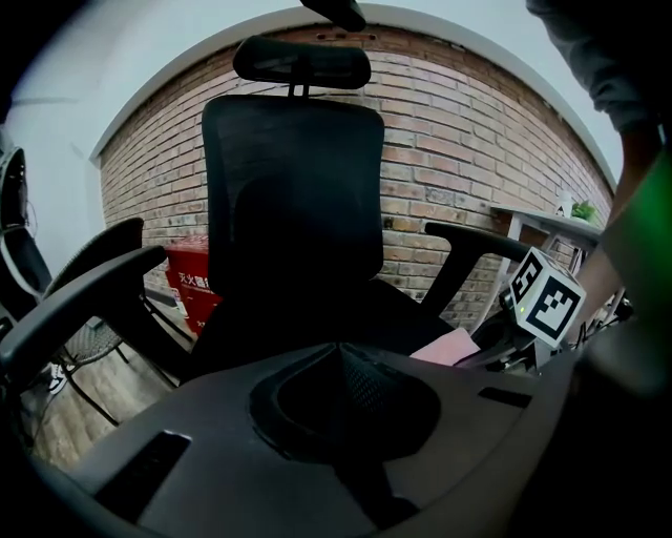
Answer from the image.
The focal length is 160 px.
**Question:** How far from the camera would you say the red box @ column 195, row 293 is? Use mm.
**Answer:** around 514 millimetres

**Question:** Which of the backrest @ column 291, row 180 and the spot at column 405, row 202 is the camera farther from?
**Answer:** the spot at column 405, row 202

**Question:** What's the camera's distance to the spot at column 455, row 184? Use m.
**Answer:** around 0.471 metres

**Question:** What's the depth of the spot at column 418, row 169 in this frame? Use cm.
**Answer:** around 46.8 centimetres

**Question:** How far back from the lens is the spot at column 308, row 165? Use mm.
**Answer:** around 362 millimetres

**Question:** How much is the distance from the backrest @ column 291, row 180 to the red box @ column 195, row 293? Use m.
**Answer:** around 0.583 metres

